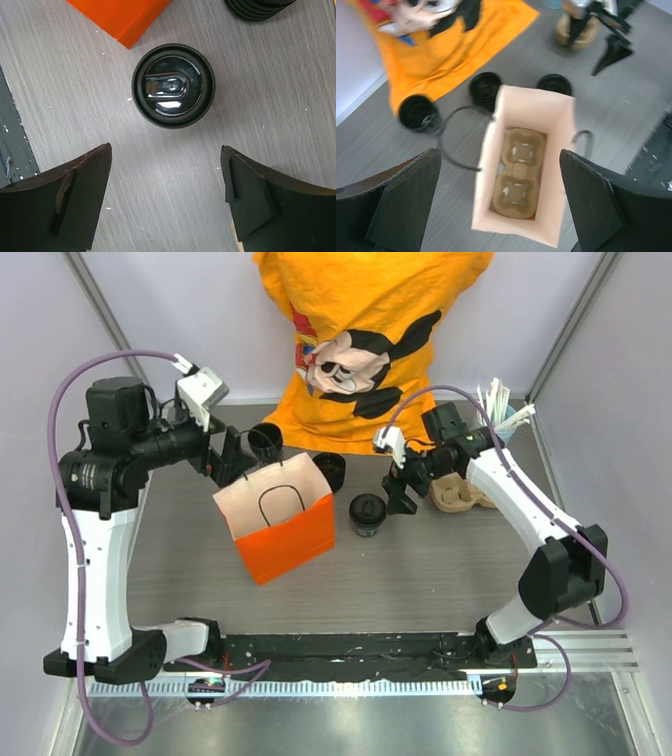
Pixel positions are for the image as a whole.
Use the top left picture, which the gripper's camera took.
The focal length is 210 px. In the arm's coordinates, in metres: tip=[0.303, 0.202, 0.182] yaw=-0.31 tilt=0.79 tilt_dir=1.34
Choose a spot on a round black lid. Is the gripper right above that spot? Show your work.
Round black lid: pixel (173, 85)
Where the gripper would land: (175, 127)
Error right in the image ≈ 0.002 m
Error up in the image ≈ 0.053 m
Image right, in the arm's axes = (cos(yaw), sin(yaw)) = (cos(-0.31), sin(-0.31)) = (0.952, -0.305)
Image up, in the arm's axes = (-sin(yaw), cos(yaw)) = (0.305, 0.952)
Move = error right × image right + error up × image up = 0.002 × (0.952, -0.305) + 0.053 × (0.305, 0.952) = (0.018, 0.050) m
Goal = tip + move = (0.303, 0.202) + (0.018, 0.050) = (0.321, 0.252) m
Length of the move = √(0.018² + 0.050²) = 0.053 m
Lined up (within 0.02 m)? 0.053 ≥ 0.02, so no
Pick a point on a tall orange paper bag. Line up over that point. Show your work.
Tall orange paper bag: pixel (123, 18)
Where the gripper would land: (175, 127)
Error right in the image ≈ -0.057 m
Error up in the image ≈ 0.131 m
Image right, in the arm's axes = (cos(yaw), sin(yaw)) = (cos(-0.31), sin(-0.31)) = (0.952, -0.305)
Image up, in the arm's axes = (-sin(yaw), cos(yaw)) = (0.305, 0.952)
Move = error right × image right + error up × image up = -0.057 × (0.952, -0.305) + 0.131 × (0.305, 0.952) = (-0.014, 0.142) m
Goal = tip + move = (0.303, 0.202) + (-0.014, 0.142) = (0.289, 0.344) m
Length of the move = √((-0.014)² + 0.142²) = 0.143 m
Lined up before moving (within 0.02 m)? 0.143 ≥ 0.02, so no
